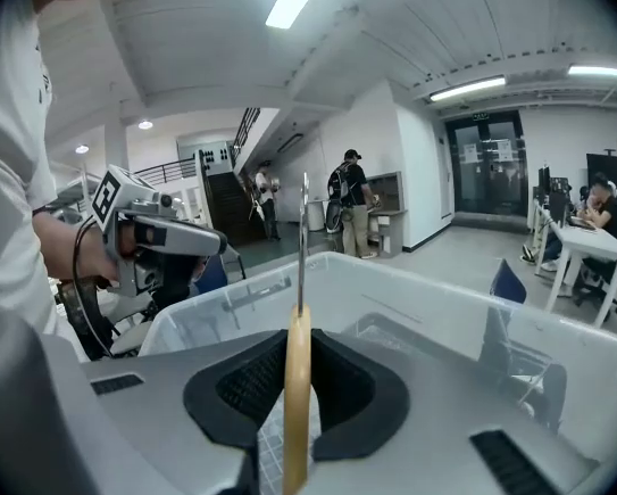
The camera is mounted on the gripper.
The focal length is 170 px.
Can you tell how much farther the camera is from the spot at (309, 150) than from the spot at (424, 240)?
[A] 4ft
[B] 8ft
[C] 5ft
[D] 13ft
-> A
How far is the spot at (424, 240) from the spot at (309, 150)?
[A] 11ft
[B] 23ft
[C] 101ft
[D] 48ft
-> A
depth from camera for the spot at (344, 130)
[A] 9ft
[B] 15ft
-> A
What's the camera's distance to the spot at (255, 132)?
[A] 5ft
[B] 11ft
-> B
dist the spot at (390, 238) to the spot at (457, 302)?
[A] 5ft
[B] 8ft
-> B
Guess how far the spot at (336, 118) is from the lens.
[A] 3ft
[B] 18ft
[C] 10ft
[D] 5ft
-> C
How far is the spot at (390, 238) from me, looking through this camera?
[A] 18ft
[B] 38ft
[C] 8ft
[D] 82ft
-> C
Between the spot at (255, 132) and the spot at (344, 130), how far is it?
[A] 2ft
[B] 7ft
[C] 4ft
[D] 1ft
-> B
